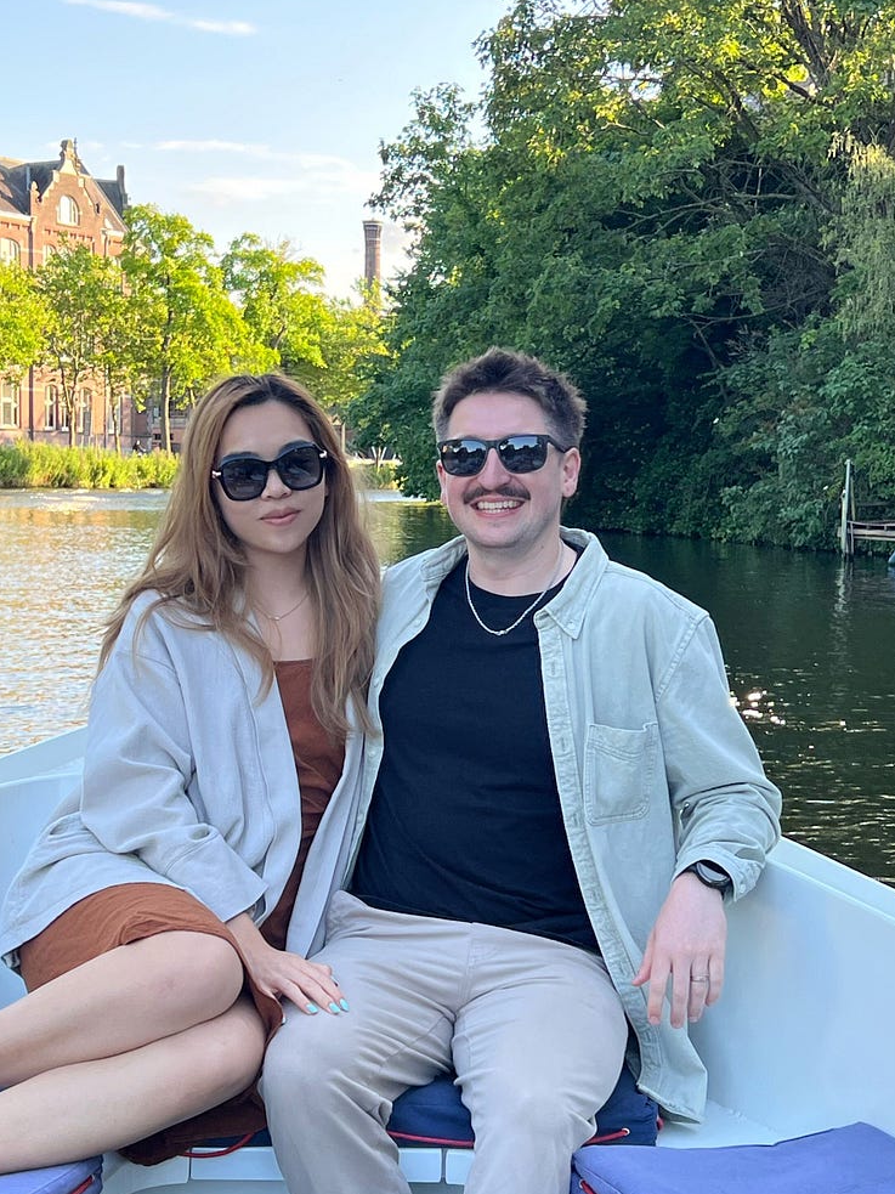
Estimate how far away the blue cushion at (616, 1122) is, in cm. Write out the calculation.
Opposite edges: (390, 1113), (657, 1108)
True span: about 34.0 cm
Apparent span = sqrt((657 - 390)^2 + (1113 - 1108)^2) = 267 px
Focal length: about 1520 px
Distance from the camera = focal length * true span / apparent span = 1520 * 34.0 / 267 = 193.6 cm
